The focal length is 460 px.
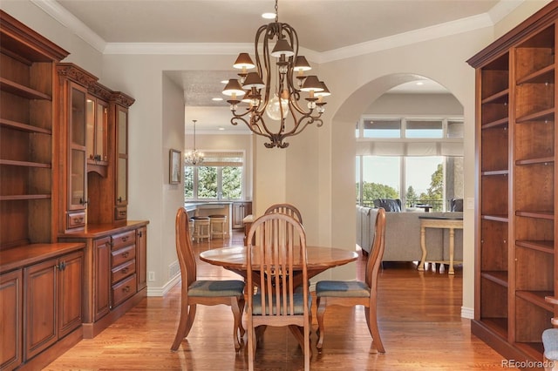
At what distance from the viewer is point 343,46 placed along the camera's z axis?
202 inches

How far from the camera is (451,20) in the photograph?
4.35 m

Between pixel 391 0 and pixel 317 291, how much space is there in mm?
2491

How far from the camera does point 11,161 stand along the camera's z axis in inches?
120

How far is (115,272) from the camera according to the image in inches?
162

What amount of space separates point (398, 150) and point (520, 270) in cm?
675

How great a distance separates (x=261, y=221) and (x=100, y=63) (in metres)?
3.29

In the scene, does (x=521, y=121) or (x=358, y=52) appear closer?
(x=521, y=121)

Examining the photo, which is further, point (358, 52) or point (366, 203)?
point (366, 203)

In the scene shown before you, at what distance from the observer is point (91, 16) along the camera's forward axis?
13.9 ft

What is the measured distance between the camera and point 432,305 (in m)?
4.68

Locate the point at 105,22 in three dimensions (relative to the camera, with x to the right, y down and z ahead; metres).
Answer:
(-1.65, -1.56, 4.36)

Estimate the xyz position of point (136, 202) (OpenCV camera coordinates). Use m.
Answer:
(-1.58, 0.19, 5.08)

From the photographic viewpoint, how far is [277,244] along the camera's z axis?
283cm

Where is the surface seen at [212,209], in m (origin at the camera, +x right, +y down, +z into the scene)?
(-1.72, 0.62, 11.80)

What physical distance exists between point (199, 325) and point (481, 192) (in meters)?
2.67

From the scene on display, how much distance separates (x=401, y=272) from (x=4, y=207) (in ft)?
16.3

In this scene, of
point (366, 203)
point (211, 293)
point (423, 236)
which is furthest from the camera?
point (366, 203)

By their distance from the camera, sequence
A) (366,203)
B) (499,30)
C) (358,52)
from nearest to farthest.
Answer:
(499,30) → (358,52) → (366,203)

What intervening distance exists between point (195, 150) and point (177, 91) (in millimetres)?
6423

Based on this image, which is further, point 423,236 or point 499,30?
point 423,236

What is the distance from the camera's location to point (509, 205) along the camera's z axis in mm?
3283

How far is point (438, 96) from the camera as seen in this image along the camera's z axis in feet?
31.0
